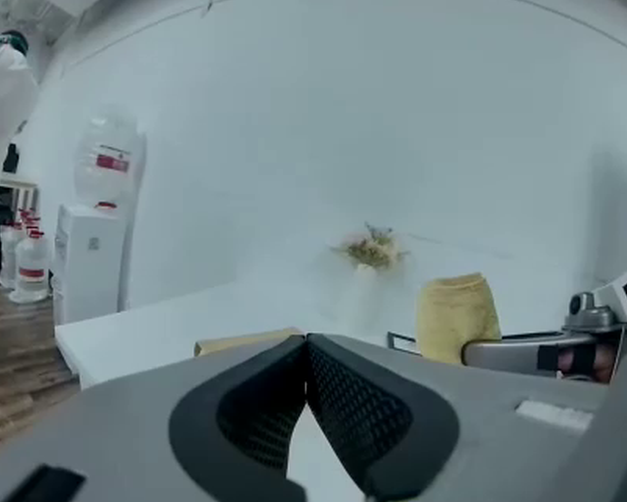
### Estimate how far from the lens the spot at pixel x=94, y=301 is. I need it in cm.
93.4 centimetres

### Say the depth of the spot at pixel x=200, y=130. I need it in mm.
895 millimetres

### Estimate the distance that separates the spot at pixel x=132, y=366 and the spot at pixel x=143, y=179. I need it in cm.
106.2 centimetres

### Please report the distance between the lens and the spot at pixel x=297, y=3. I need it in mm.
731 millimetres

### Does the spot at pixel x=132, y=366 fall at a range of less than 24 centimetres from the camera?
No

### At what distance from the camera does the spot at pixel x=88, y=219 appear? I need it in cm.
82.2 centimetres

